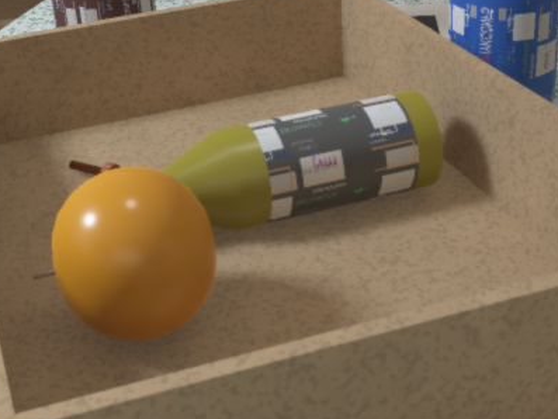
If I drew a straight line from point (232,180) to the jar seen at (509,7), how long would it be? 22.7 centimetres
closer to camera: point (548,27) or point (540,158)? Point (540,158), it seems.
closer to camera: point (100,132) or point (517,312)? Point (517,312) is the nearer one.
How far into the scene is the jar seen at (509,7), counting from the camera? 64.6 centimetres or so.
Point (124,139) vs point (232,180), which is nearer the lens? Point (232,180) is closest.
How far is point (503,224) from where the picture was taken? It's about 56.7 centimetres away.
